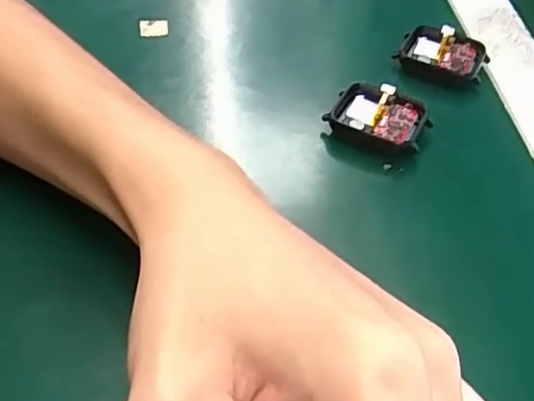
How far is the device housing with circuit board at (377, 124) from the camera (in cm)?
28.6
